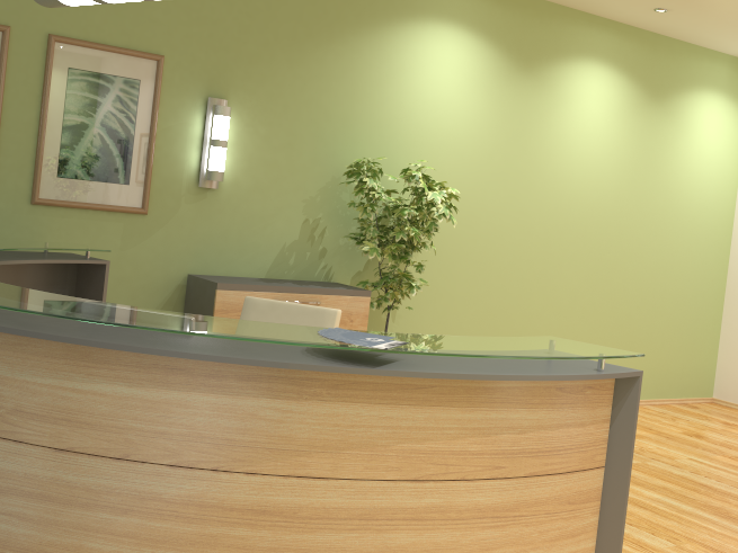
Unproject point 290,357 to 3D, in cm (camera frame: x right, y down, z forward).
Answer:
(-23, 24, 299)

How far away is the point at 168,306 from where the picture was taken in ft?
21.4

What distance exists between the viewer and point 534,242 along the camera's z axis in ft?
26.7

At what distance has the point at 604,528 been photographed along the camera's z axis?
3.53 meters

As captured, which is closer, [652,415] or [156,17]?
[156,17]

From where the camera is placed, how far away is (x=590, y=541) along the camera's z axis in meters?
3.50

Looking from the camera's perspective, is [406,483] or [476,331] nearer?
[406,483]

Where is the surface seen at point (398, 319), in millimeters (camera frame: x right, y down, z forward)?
(222, 319, 7494)

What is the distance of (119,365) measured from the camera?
9.84ft

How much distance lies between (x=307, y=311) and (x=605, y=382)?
1.72 metres

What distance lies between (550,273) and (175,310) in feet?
10.7

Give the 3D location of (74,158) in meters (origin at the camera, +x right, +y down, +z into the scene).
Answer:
(-1.75, -0.71, 6.08)

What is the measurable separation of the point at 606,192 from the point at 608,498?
17.6ft

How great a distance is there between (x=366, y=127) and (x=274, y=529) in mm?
4522

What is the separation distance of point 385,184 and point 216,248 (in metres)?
1.38

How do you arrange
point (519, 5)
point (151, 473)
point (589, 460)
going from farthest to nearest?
1. point (519, 5)
2. point (589, 460)
3. point (151, 473)

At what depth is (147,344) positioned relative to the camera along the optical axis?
9.74ft

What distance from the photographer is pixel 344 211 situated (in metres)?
7.13

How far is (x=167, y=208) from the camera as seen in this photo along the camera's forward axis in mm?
6427

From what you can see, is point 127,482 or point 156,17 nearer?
point 127,482

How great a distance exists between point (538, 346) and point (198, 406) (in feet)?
3.79

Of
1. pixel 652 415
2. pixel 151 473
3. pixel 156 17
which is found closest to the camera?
pixel 151 473

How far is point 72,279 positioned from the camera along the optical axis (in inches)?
230
